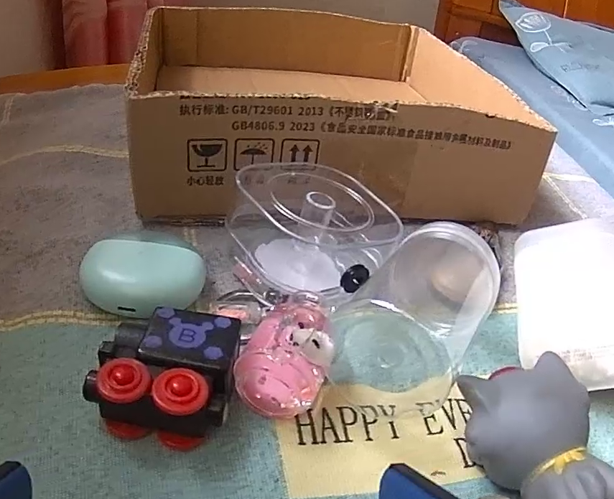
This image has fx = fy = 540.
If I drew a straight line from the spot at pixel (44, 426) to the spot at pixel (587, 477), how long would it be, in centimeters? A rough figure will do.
20 cm
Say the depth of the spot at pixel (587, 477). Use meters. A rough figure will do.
0.15 m
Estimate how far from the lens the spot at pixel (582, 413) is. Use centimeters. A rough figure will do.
18 cm
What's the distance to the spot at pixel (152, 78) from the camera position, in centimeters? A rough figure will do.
38 cm
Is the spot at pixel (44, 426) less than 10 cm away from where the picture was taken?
no
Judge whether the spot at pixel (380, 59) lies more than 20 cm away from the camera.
yes
